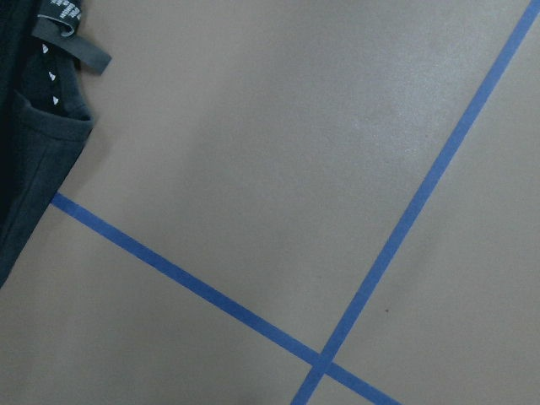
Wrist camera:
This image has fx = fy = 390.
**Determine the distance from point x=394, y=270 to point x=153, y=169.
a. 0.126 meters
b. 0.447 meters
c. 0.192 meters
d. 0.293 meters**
c

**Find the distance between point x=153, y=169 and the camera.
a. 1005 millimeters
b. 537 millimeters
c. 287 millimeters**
c

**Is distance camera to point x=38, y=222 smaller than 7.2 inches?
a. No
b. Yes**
a

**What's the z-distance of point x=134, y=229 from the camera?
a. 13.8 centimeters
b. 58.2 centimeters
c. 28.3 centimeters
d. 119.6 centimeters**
c

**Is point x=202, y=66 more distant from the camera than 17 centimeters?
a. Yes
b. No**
a

